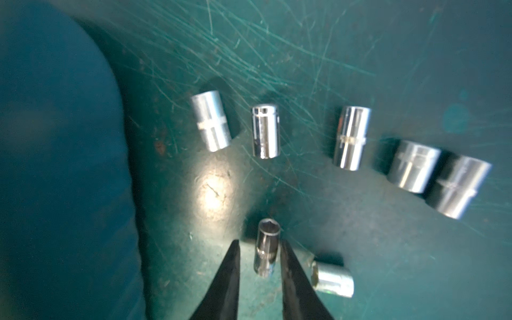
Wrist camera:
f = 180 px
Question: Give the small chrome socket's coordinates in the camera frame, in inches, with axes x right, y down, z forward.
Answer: (0.3, 1.7, 3.5)

